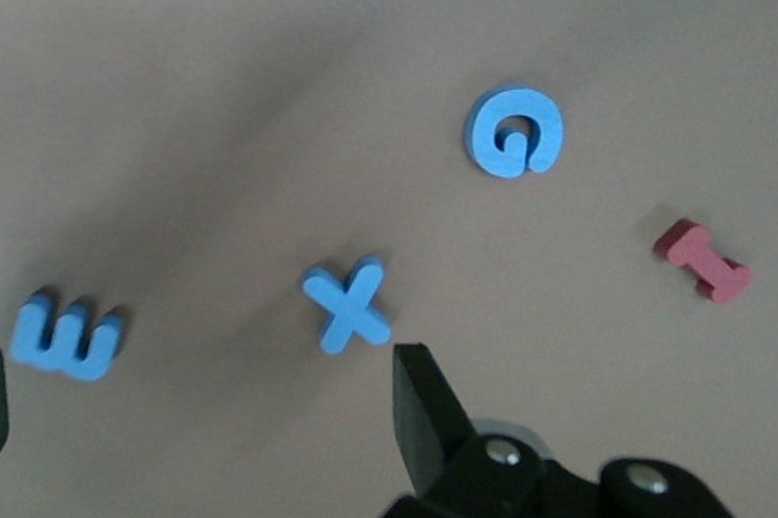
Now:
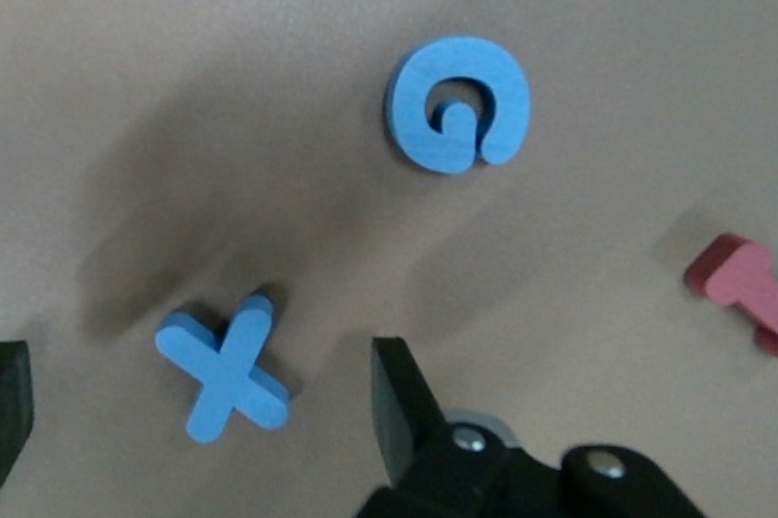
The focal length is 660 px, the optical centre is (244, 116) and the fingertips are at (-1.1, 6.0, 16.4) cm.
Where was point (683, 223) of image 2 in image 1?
[656, 211]
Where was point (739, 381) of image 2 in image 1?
[684, 315]
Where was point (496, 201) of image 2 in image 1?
[535, 195]
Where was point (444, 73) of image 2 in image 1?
[508, 113]
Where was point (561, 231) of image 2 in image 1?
[576, 216]
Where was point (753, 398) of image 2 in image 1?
[692, 326]
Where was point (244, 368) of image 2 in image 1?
[362, 304]
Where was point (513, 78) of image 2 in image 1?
[553, 117]
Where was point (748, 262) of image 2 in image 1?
[696, 238]
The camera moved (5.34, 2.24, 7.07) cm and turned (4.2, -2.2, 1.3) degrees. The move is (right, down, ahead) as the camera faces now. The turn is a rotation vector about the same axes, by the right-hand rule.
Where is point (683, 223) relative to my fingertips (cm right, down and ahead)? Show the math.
In image 1: (656, 211)
Lens distortion: small
With the camera's turn undone = (656, 211) rotated by (-4.2, 2.2, -1.3) degrees = (701, 254)
Parallax in y = 254 − 223 = 31 px
Pixels from centre = 254 − 116 = 138 px
Depth = (focal length × move down − pixels from centre × move ahead) / parallax = (660 × 2.24 − 138 × 7.07) / 31 = (1478.4 − 975.66) / 31 = 502.74 / 31 = 16.2 cm
Right of the camera ≈ 10.9 cm
Down from the camera ≈ 2.7 cm
From the fingertips = (right, down, depth) − fingertips = (10.9, 2.7, 16.2) − (-1.1, 6.0, 16.4) = (12.0, -3.3, -0.2) cm
Between the fingers? no
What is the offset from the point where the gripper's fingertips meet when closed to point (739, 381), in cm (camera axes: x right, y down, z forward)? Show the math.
In image 1: (684, 315)
Lens distortion: small
With the camera's turn undone = (684, 315) rotated by (-4.2, 2.2, -1.3) degrees = (739, 364)
Parallax in y = 364 − 381 = -17 px
Pixels from centre = 364 − 116 = 248 px
Depth = (focal length × move down − pixels from centre × move ahead) / parallax = (660 × 2.24 − 248 × 7.07) / (-17) = (1478.4 − 1753.36) / (-17) = -274.96 / (-17) = 16.2 cm
Right of the camera ≈ 12.3 cm
Down from the camera ≈ 6.6 cm
From the fingertips = (right, down, depth) − fingertips = (12.3, 6.6, 16.2) − (-1.1, 6.0, 16.4) = (13.4, 0.6, -0.2) cm
Between the fingers? no
